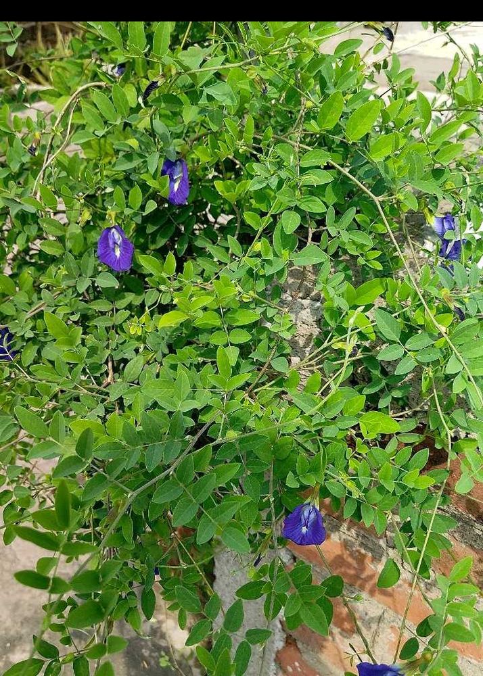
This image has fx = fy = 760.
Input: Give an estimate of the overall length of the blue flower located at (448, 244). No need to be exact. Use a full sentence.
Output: End to end, the blue flower located at (448, 244) spans about 0.05 metres.
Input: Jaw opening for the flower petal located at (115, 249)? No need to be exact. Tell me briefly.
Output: The flower petal located at (115, 249) is roughly 0.04 metres across.
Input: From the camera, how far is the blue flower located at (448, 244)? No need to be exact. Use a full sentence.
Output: From where the picture was taken, the blue flower located at (448, 244) is about 0.80 metres away.
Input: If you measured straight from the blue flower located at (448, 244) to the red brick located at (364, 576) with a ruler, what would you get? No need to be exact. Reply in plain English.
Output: Straight-line distance, the blue flower located at (448, 244) to the red brick located at (364, 576): 0.38 metres.
